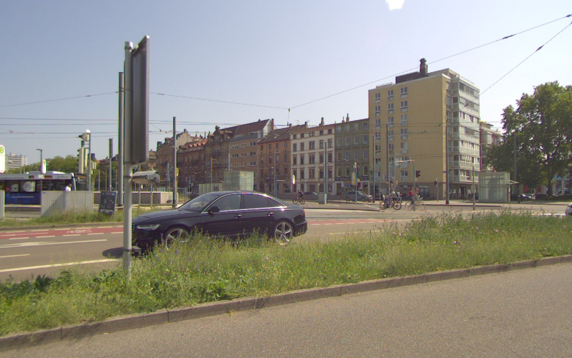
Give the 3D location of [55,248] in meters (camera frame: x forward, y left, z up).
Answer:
(8.47, 5.45, -1.58)

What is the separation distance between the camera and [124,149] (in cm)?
505

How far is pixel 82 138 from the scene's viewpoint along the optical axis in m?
20.2

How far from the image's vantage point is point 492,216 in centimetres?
1241

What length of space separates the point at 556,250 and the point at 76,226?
13746mm

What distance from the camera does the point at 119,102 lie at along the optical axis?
519 cm

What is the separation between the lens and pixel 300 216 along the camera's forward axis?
10429 mm

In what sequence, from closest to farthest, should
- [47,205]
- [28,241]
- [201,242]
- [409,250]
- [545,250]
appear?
[409,250] < [201,242] < [545,250] < [28,241] < [47,205]

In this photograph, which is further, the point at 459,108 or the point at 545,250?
the point at 459,108

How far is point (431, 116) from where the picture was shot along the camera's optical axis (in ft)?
238

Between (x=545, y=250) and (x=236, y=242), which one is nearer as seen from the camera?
(x=236, y=242)

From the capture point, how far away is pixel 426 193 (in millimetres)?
72753

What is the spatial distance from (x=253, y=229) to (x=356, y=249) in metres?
2.14

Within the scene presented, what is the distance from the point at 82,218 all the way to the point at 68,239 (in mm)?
5406

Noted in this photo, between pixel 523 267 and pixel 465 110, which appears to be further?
pixel 465 110

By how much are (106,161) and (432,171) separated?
6708cm

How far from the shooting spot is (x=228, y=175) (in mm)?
54065

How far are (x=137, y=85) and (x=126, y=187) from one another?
1357mm

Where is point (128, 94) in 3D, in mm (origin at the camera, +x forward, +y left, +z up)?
(5096, 2216, 1144)

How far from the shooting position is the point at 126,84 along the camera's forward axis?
5045mm

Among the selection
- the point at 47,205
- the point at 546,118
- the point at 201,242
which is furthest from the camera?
the point at 546,118

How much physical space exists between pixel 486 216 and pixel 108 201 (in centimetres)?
1412

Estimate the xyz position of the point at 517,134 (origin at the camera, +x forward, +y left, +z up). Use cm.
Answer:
(6951, -4152, 771)
